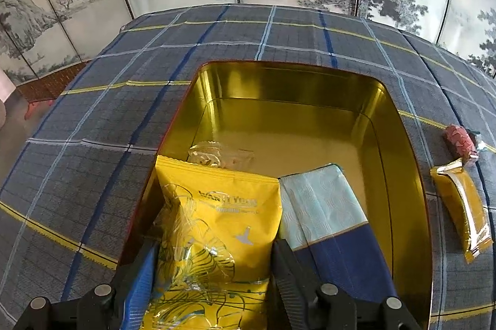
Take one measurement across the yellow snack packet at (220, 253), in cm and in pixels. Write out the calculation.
Real size ≈ 5.2 cm
Opposite edges: (160, 247), (270, 259)
Size in pixels = sqrt((270 - 160)^2 + (259 - 247)^2) = 111 px
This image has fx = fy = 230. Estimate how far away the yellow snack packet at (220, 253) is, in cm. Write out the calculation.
Depth = focal length * real size / size in pixels = 230 * 5.2 / 111 = 10.8 cm
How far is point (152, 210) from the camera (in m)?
0.140
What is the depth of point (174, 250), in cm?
9.9
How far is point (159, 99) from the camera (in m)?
0.258
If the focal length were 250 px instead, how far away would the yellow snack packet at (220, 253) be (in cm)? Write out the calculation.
Depth = focal length * real size / size in pixels = 250 * 5.2 / 111 = 11.7 cm
